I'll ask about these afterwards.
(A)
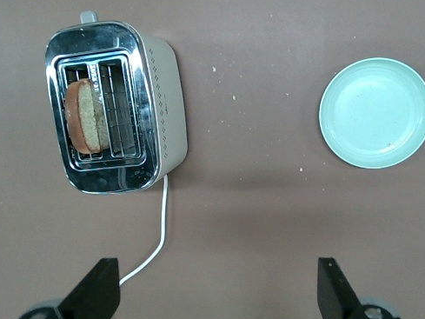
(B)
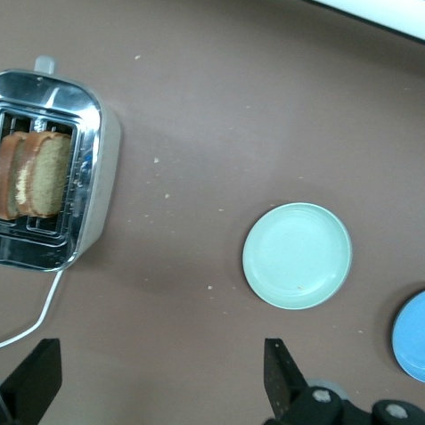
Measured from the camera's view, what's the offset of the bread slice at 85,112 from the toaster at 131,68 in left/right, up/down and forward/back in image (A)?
Left 6 centimeters, then down 6 centimeters, then back 2 centimeters.
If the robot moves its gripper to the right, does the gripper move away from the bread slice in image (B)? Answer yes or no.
Yes.
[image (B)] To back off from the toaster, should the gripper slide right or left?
Right.
